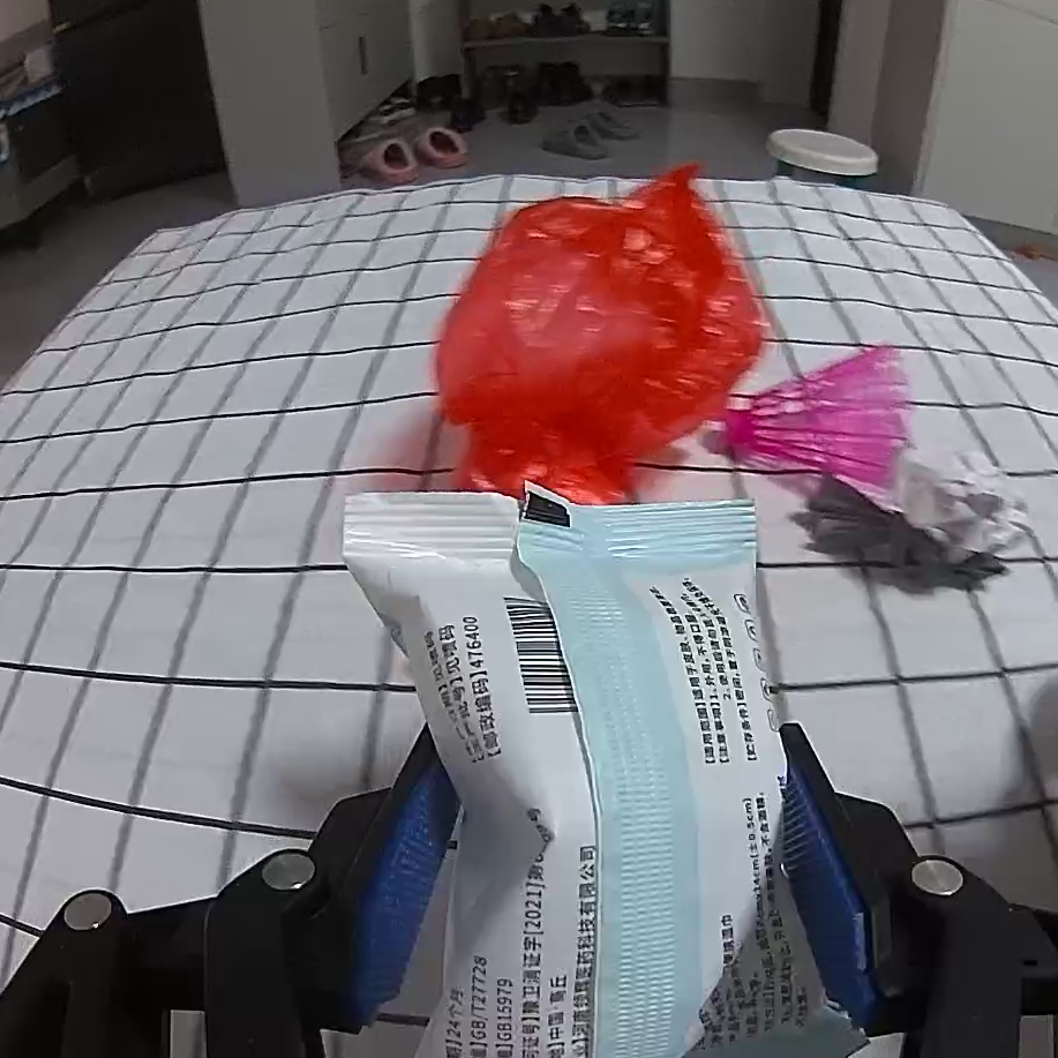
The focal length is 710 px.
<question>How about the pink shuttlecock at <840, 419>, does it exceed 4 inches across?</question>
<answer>No</answer>
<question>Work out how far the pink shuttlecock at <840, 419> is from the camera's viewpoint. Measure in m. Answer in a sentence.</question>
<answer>The pink shuttlecock at <840, 419> is at a depth of 0.239 meters.</answer>
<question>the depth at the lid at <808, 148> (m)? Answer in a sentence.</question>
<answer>Looking through the camera, the lid at <808, 148> is about 1.352 meters away.</answer>
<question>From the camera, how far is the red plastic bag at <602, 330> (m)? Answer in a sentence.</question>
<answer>Relative to the camera, the red plastic bag at <602, 330> sits at a depth of 0.173 meters.</answer>
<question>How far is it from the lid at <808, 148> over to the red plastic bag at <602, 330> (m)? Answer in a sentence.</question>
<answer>The straight-line distance between the lid at <808, 148> and the red plastic bag at <602, 330> is 1.526 meters.</answer>
